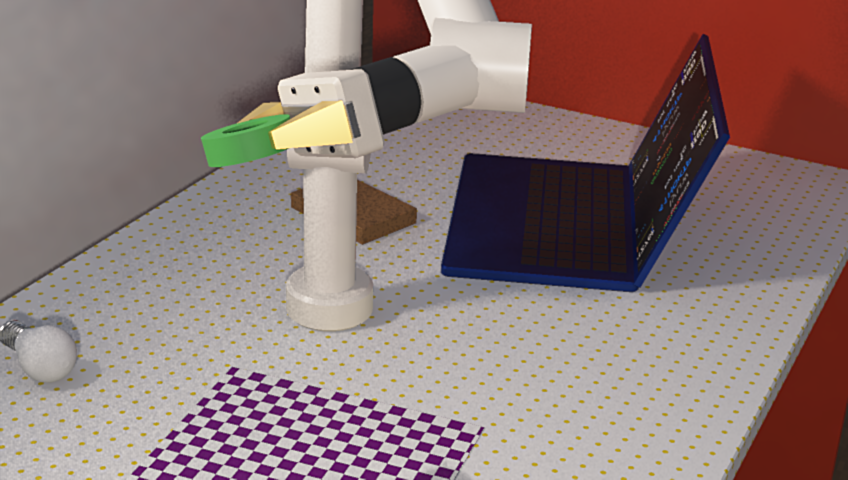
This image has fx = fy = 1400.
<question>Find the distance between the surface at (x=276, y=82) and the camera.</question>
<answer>1.94 meters</answer>
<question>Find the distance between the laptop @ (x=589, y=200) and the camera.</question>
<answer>1.63 meters</answer>
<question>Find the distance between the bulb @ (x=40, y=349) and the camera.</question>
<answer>1.24 meters</answer>
